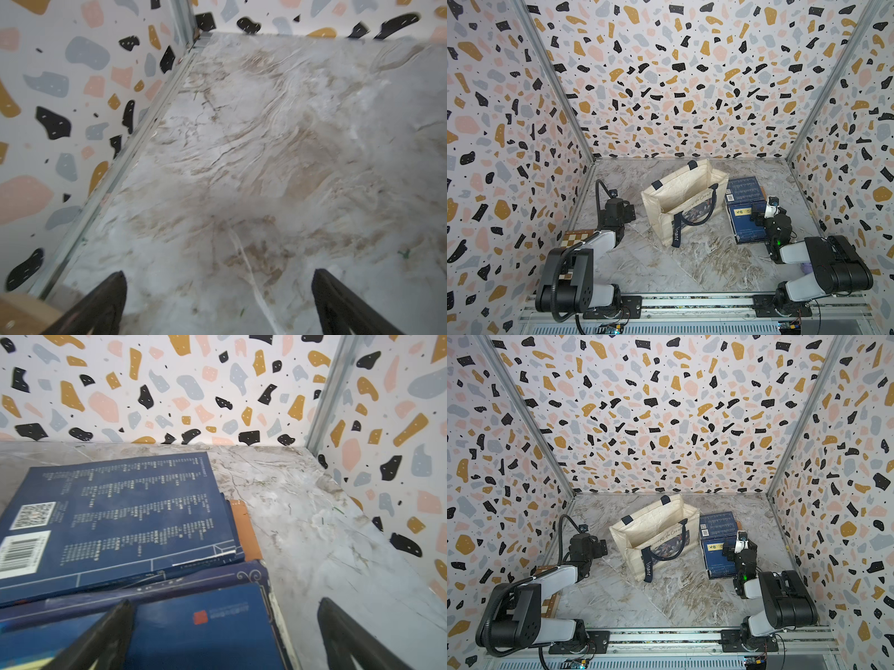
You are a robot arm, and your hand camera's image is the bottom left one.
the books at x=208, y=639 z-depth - 94 mm.
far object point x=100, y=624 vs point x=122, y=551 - Point x=122, y=551.
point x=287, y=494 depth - 319 mm.
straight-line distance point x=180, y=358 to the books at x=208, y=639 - 438 mm.
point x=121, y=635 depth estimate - 86 mm.
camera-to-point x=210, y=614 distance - 100 mm.
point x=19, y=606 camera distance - 112 mm.
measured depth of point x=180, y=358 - 371 mm.
